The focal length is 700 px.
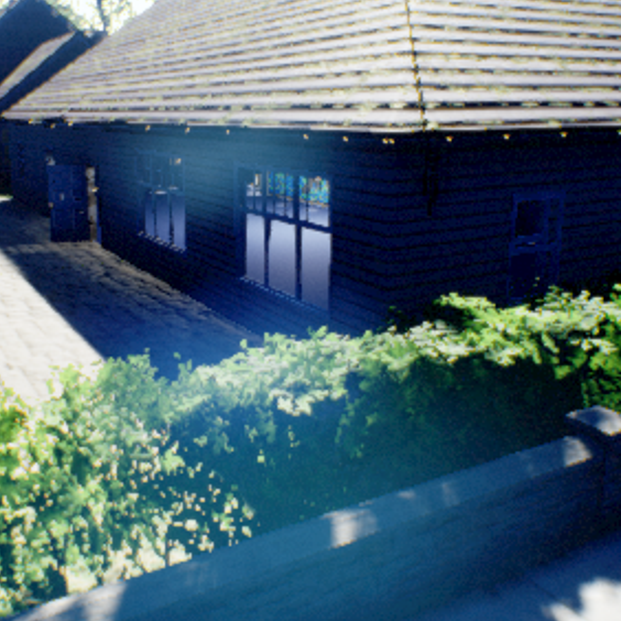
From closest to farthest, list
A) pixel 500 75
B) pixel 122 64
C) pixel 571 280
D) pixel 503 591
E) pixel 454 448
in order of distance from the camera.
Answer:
pixel 503 591 < pixel 454 448 < pixel 500 75 < pixel 571 280 < pixel 122 64

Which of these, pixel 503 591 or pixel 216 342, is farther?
pixel 216 342

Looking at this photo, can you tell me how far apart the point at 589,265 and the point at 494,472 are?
19.4 feet

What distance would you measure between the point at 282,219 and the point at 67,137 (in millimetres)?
12750

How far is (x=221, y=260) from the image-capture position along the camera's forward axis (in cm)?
1270

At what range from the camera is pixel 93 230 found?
64.8 ft

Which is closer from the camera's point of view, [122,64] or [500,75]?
[500,75]

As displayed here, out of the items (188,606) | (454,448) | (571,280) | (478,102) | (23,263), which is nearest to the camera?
(188,606)

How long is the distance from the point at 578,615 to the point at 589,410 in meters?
1.89

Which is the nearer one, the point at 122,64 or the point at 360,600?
the point at 360,600

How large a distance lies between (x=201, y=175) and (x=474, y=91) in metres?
5.53

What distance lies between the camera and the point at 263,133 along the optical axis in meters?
10.5

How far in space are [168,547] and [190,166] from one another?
29.6 feet

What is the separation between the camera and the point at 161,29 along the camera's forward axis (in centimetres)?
2097

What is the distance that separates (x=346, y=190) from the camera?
9.26m

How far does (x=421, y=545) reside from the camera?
5626 millimetres

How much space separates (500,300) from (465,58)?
11.1 ft

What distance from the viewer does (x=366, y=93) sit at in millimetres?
9074

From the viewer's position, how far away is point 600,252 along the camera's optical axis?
36.2ft

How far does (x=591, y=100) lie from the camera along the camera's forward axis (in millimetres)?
10376

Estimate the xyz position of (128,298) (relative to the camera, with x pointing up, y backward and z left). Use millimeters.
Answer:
(293, -13967, 3714)

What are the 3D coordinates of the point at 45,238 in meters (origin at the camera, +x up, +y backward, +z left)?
(2.18, -20.06, 7.91)

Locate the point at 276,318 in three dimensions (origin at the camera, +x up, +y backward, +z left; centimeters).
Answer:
(-7, -1132, 59)
